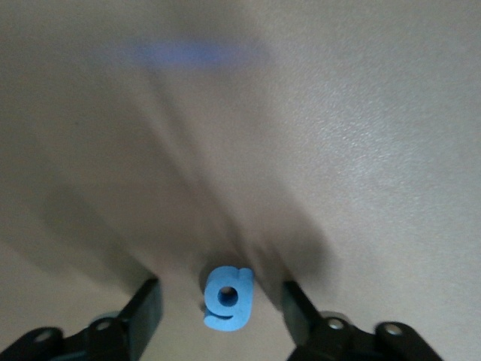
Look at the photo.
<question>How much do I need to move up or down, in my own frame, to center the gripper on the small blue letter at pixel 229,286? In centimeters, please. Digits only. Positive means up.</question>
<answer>+1.2</answer>
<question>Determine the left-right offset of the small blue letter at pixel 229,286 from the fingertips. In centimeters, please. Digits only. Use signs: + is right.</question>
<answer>+0.5</answer>
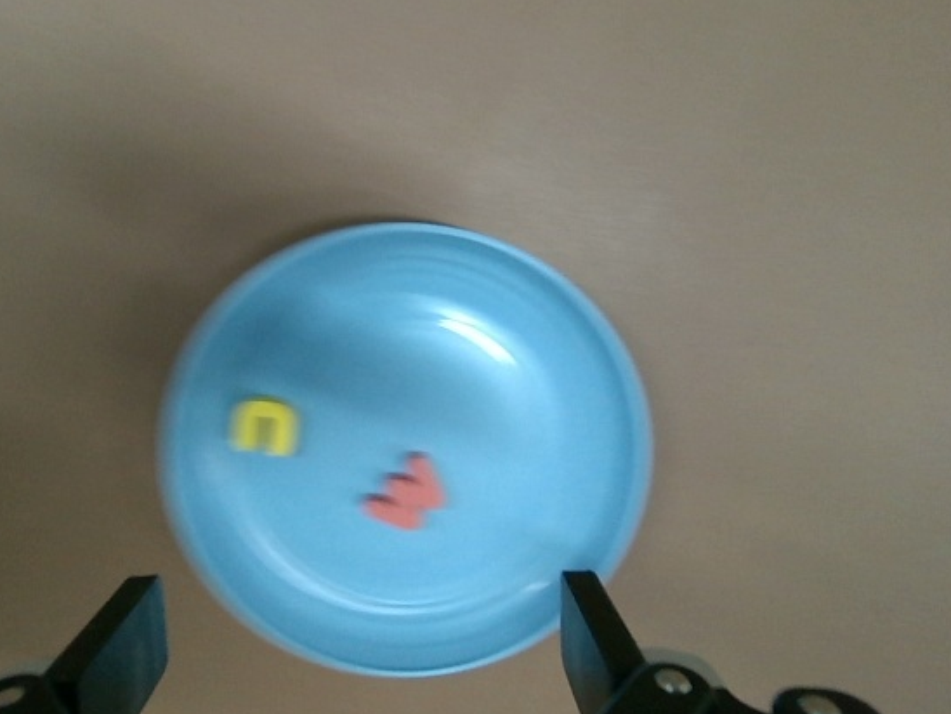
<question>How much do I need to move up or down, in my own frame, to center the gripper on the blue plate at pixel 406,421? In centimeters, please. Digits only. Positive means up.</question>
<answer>+0.8</answer>
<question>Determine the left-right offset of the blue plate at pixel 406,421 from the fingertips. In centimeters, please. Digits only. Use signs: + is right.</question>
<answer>+1.1</answer>
